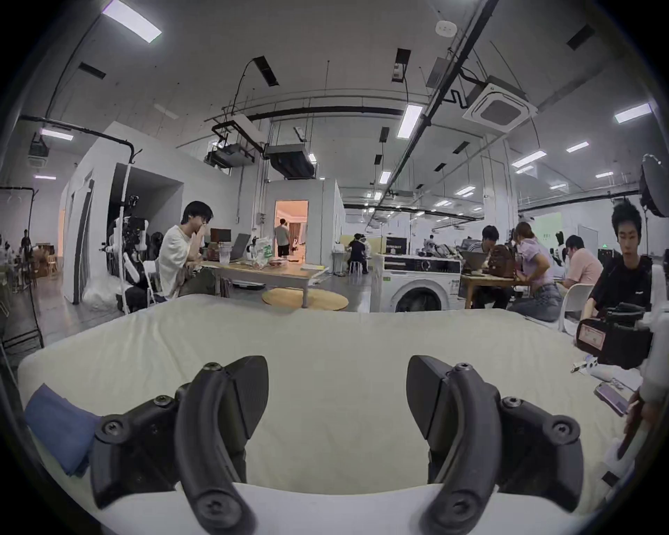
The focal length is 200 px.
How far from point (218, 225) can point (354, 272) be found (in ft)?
14.355

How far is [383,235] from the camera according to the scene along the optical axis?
25.112ft

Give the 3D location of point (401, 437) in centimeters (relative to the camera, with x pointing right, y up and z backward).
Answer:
(11.3, -28.6, -24.3)

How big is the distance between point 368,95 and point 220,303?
15.509 feet

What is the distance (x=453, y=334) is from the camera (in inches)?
26.81

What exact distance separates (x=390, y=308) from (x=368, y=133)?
23.366ft

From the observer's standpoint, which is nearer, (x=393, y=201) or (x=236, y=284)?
(x=236, y=284)

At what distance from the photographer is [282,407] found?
31.2cm

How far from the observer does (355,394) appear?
0.369 m

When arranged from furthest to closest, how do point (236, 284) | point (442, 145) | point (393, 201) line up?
point (393, 201) > point (442, 145) > point (236, 284)

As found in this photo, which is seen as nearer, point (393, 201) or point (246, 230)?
point (246, 230)

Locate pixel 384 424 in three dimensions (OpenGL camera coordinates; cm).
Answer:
(8.8, -28.1, -27.8)

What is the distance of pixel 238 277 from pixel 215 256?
1.002 feet

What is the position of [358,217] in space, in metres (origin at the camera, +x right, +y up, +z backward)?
(0.954, 2.061, -7.884)

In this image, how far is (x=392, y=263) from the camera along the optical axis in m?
1.275

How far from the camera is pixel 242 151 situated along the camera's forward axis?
4.735 metres

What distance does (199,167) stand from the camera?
13.076ft

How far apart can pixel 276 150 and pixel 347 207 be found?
3.966 m

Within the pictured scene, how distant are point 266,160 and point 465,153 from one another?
765.8 cm

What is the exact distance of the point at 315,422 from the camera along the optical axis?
0.930 ft

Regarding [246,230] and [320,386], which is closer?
[320,386]

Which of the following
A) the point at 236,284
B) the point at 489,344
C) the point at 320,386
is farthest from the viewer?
the point at 236,284

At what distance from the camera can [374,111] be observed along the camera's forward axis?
3071 millimetres
